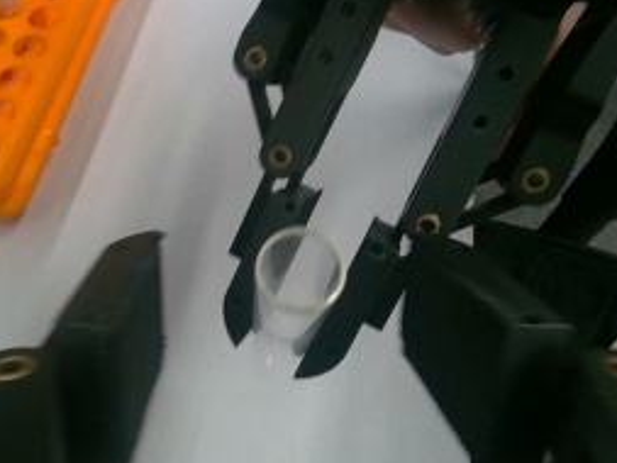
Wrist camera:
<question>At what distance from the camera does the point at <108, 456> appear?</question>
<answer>About 0.071 metres from the camera.</answer>
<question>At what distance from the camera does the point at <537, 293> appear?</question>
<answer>About 0.437 metres from the camera.</answer>
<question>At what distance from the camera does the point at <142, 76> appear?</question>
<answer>About 0.324 metres from the camera.</answer>
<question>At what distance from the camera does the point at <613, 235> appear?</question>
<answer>About 1.223 metres from the camera.</answer>
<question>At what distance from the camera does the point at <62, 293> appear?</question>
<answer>About 0.259 metres from the camera.</answer>
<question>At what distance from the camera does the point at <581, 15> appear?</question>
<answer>About 0.115 metres from the camera.</answer>
